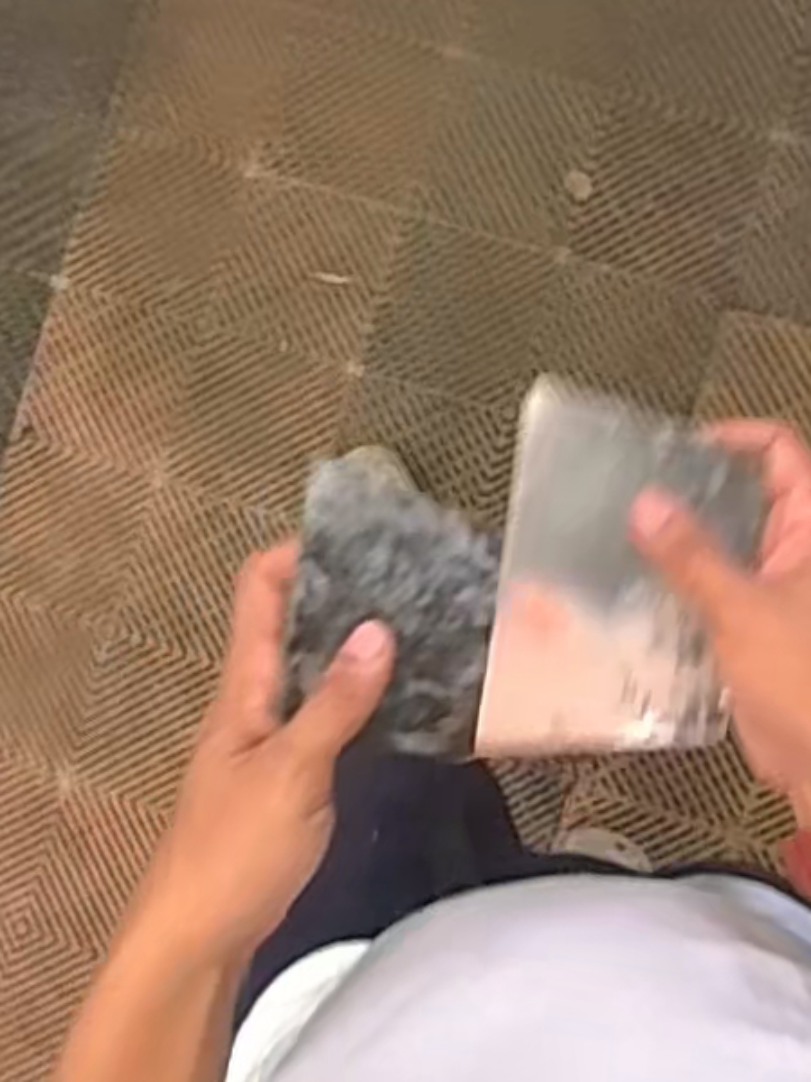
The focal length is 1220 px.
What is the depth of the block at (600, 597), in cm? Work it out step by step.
Endpoints: (631, 402), (583, 755)
Real size ≈ 14.5 cm
Size in pixels = √((631 - 583)² + (755 - 402)²) = 356 px
Depth = focal length · real size / size in pixels = 1220 · 14.5 / 356 = 49.7 cm
